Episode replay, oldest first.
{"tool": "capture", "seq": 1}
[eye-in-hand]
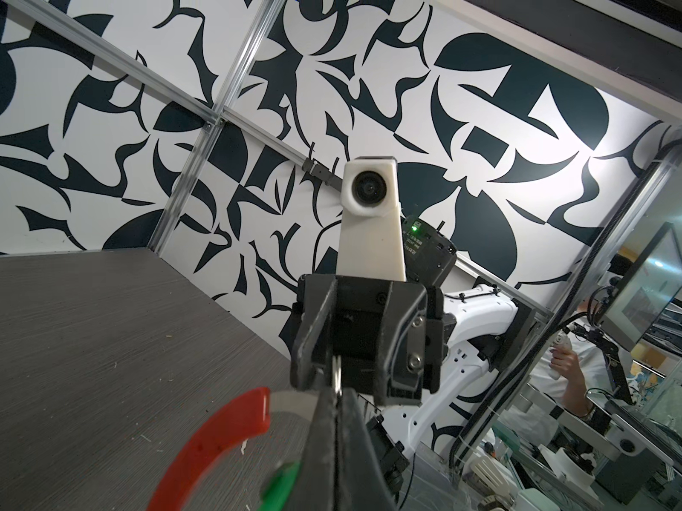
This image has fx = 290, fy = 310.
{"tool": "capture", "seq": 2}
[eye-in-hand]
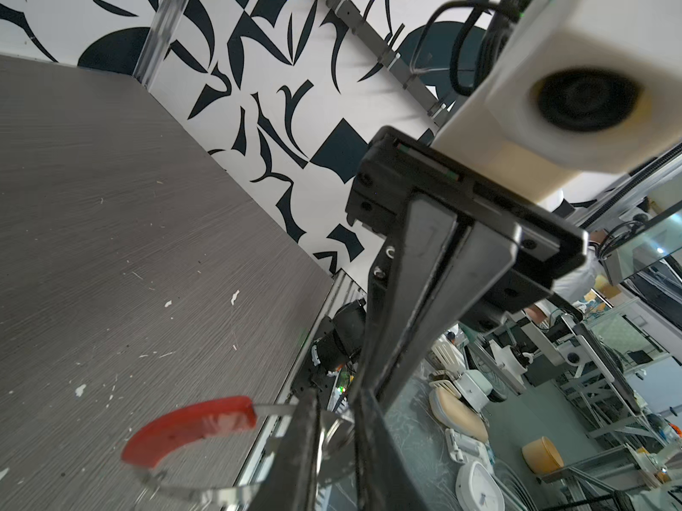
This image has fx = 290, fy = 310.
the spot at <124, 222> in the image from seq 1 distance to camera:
76 centimeters.
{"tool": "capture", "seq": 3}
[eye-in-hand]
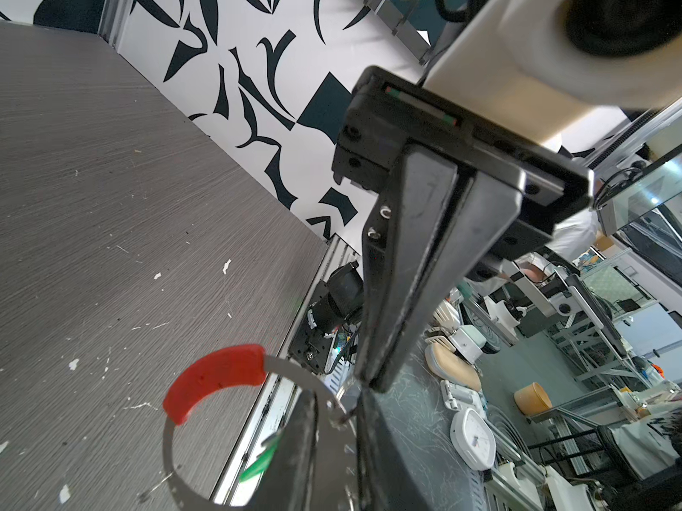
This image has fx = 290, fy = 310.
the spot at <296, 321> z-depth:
53 centimeters.
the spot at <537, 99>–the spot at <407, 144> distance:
4 centimeters.
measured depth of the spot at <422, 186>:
10 centimeters.
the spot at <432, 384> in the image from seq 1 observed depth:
19 centimeters.
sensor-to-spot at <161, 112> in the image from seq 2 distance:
69 centimeters.
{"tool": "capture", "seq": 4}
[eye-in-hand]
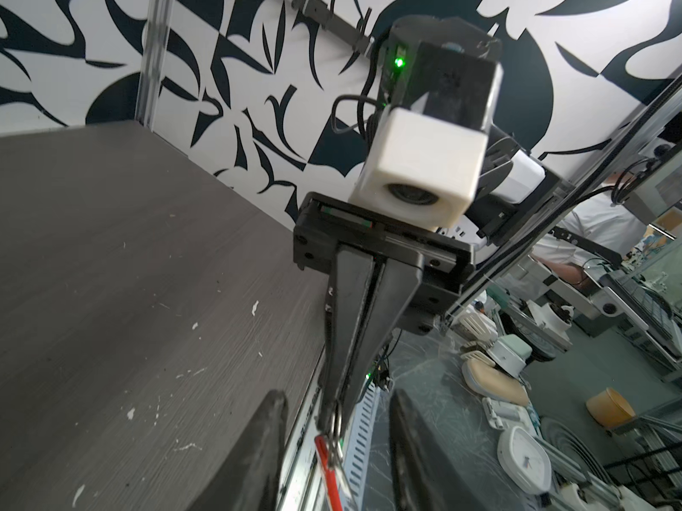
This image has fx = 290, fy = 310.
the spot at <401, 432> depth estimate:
8 centimeters.
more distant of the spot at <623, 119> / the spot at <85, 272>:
The spot at <623, 119>.
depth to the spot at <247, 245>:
65 centimeters.
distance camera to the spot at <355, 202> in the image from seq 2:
15 centimeters.
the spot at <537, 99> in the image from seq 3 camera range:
9 centimeters.
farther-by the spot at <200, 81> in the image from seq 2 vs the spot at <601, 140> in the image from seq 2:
66 centimeters.
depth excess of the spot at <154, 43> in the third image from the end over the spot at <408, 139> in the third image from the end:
57 centimeters.
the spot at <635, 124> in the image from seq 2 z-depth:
6 centimeters.
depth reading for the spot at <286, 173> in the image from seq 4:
78 centimeters.
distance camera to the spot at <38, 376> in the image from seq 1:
39 centimeters.
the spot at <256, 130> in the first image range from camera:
80 centimeters.
